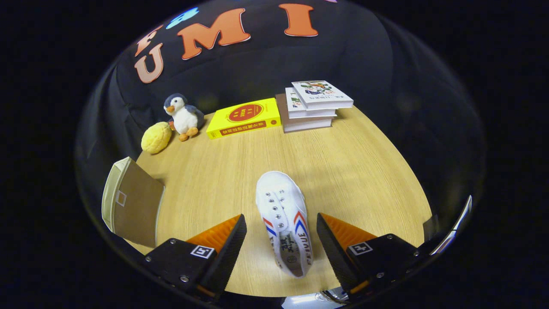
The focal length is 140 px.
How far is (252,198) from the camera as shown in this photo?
0.935 feet

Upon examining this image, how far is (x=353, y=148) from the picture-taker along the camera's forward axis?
0.354 metres

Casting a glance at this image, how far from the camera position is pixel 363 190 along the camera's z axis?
0.265 meters

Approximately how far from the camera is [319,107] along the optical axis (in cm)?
37.3

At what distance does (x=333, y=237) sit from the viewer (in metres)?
0.090

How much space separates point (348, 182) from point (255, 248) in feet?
0.818

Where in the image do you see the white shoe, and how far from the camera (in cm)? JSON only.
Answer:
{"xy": [283, 219], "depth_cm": 19.4}

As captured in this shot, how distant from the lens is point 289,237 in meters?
0.170

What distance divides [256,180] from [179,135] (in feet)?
1.668

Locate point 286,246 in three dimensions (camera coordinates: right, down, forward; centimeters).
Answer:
(1.0, 13.6, 15.9)

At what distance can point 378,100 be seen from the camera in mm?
567

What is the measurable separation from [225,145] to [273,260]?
38.5 cm

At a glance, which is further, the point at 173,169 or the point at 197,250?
the point at 173,169

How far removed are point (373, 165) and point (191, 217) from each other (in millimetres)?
469

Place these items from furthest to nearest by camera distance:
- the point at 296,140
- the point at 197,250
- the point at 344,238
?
the point at 296,140 > the point at 344,238 > the point at 197,250

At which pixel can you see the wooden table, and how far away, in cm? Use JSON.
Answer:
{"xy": [351, 172], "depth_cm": 30.2}

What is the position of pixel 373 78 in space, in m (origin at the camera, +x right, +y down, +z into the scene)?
(0.501, -0.495, 0.492)

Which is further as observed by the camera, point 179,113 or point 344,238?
point 179,113

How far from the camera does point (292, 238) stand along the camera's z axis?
0.551 feet
